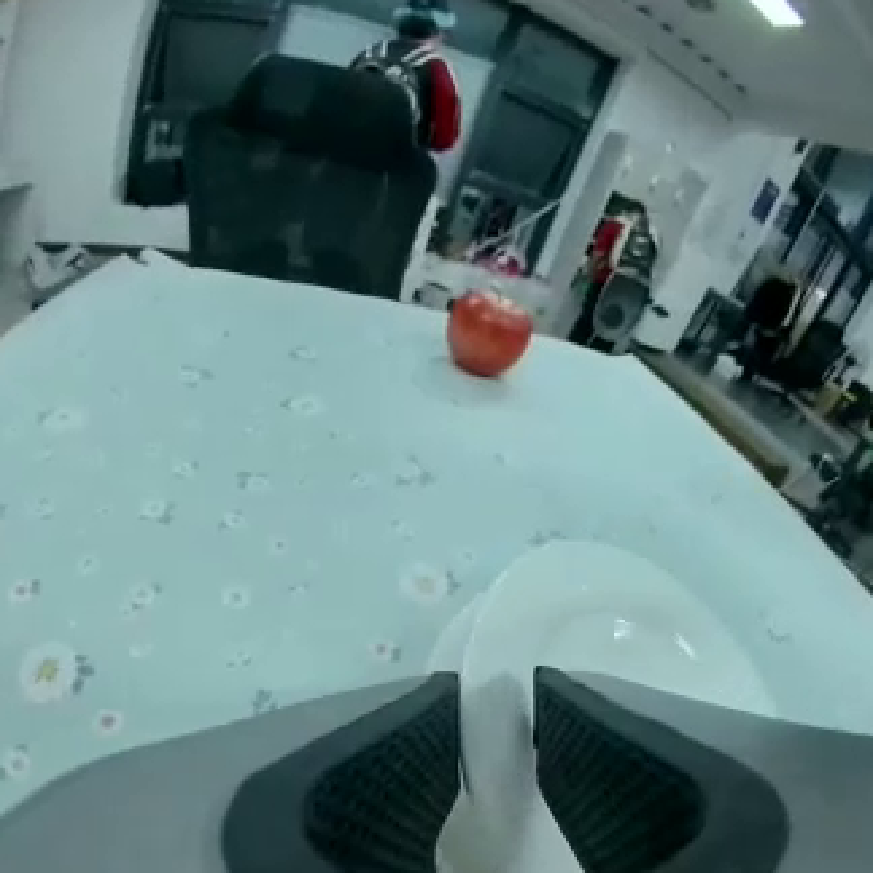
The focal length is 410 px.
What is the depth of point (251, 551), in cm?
16.1
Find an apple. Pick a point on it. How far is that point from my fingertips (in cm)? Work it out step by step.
Where the fingertips would meet: at (518, 660), depth ≈ 11.0 cm
Apple: at (486, 332), depth ≈ 35.1 cm
Forward = object depth − fingertip depth = 35.1 − 11.0 = 24.1 cm
Right of the fingertips ≈ -1.1 cm
Down from the fingertips ≈ -17.8 cm
Distance = √(forward² + right² + down²) = √(24.1² + (-1.1)² + (-17.8)²) = 30.0 cm
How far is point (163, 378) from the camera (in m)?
0.222
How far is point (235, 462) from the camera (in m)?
0.195
